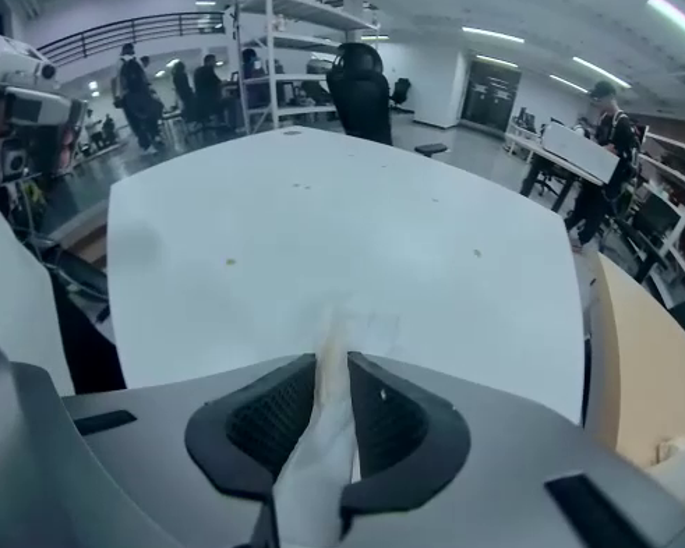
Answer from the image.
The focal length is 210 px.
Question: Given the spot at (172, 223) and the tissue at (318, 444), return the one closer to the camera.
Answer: the tissue at (318, 444)

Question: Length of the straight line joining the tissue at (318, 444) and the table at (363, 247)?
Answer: 164 millimetres

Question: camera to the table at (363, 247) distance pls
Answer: 205 millimetres

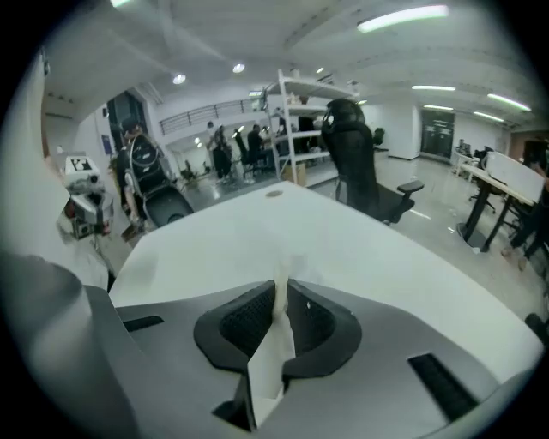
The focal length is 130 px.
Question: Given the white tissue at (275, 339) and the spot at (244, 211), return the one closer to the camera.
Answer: the white tissue at (275, 339)

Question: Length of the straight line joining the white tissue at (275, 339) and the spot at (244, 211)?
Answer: 298 millimetres

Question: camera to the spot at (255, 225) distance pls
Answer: 274 millimetres

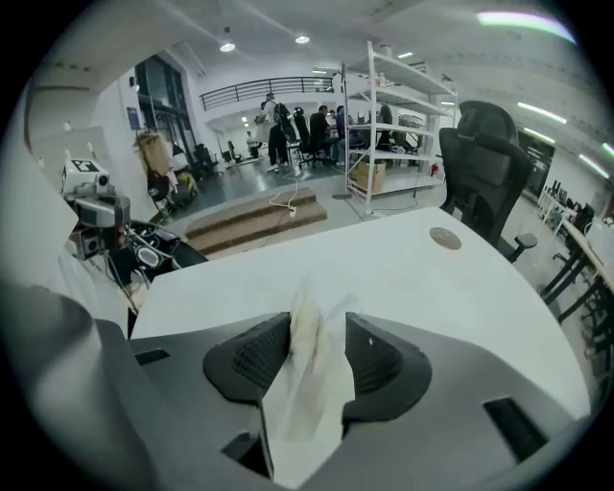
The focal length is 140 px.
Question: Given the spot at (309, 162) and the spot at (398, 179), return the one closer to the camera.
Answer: the spot at (398, 179)

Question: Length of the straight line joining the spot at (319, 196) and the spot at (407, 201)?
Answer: 1340 millimetres

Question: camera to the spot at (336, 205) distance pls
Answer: 1958 millimetres

